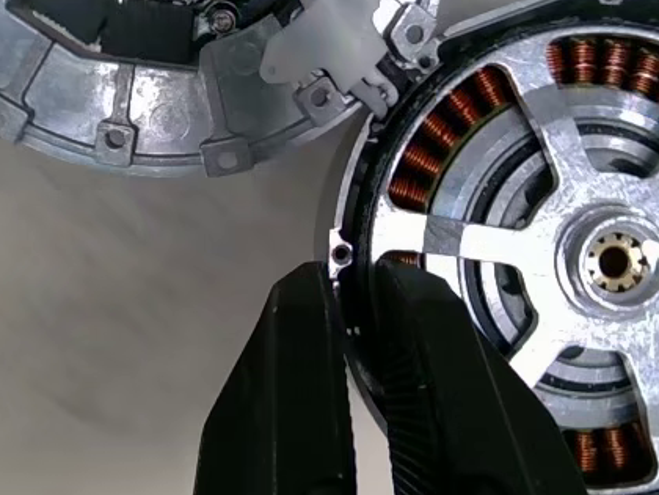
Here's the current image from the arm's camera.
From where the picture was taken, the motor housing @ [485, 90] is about 3.8 inches away.
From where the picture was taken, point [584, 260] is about 3.8 inches away.
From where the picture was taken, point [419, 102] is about 3.6 inches away.
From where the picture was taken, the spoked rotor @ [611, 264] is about 3.9 inches away.
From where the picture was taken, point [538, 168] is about 3.9 inches away.
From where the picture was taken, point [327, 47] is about 3.5 inches away.
